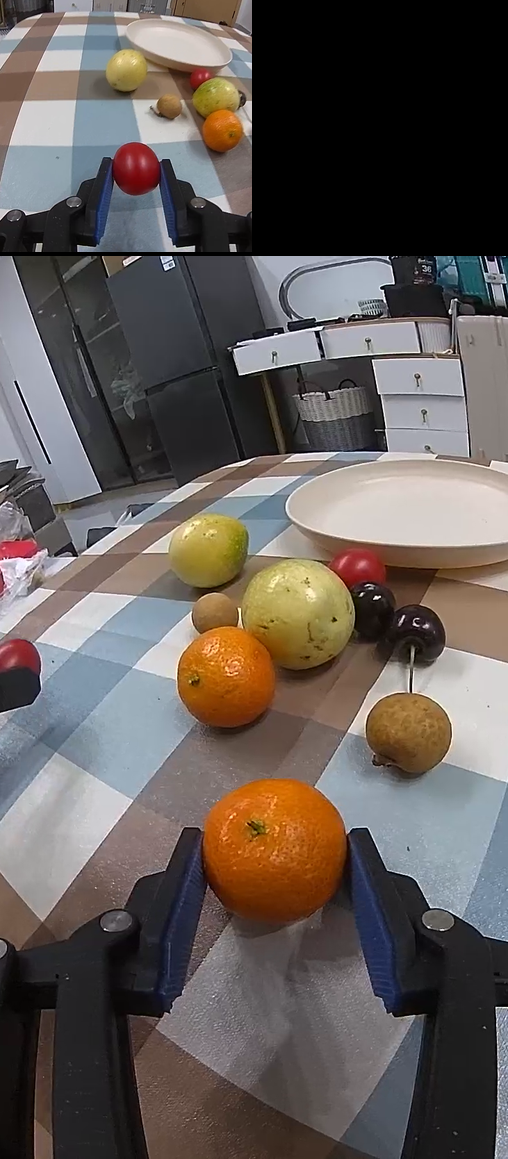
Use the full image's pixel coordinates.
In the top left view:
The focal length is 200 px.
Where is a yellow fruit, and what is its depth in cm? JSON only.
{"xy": [125, 69], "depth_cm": 25.0}
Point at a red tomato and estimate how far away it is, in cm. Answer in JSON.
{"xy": [136, 173], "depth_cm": 11.2}
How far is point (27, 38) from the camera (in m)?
0.389
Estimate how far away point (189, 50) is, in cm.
41.4
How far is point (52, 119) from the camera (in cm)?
23.3
